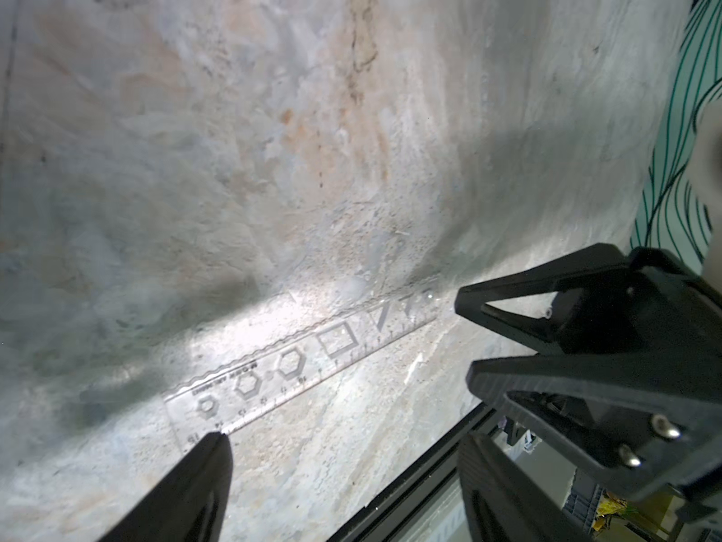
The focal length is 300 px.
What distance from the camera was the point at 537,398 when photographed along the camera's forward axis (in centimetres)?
15.0

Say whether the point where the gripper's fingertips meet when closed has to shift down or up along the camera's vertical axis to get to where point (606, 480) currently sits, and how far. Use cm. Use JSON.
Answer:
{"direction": "down", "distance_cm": 3.5}

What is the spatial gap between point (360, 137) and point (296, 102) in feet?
0.109

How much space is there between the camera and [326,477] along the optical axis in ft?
0.578

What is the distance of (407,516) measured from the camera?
0.250 m

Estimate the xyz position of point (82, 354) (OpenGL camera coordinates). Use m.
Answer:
(-0.087, -0.024, -0.090)

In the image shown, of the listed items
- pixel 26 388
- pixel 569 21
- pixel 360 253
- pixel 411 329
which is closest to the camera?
pixel 26 388

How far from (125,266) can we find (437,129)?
0.510 feet

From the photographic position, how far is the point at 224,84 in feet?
0.324

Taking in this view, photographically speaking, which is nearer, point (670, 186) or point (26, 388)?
point (26, 388)

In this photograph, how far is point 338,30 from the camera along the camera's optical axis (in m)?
0.120

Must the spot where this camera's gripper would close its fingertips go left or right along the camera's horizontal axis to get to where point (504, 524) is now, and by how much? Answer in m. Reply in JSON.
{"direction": "right", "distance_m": 0.038}

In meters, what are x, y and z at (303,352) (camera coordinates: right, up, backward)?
(-0.028, -0.037, -0.145)

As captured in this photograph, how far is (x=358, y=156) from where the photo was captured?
14.0 centimetres

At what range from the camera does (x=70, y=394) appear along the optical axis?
0.090 metres

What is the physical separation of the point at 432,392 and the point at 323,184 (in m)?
0.170

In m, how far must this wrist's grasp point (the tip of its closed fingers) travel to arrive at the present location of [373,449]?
0.122

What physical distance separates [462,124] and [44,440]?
22.3 centimetres

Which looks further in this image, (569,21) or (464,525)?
(464,525)

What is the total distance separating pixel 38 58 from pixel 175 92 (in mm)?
30

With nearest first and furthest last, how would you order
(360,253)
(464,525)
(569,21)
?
1. (360,253)
2. (569,21)
3. (464,525)

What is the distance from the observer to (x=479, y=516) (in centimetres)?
8.4

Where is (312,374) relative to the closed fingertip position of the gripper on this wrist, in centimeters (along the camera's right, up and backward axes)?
(-2.0, 0.3, -5.7)

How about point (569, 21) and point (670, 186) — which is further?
point (670, 186)

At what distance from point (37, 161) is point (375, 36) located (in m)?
0.125

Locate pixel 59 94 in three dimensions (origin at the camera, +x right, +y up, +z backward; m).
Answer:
(-0.078, 0.043, -0.075)

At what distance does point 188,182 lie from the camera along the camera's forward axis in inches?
3.87
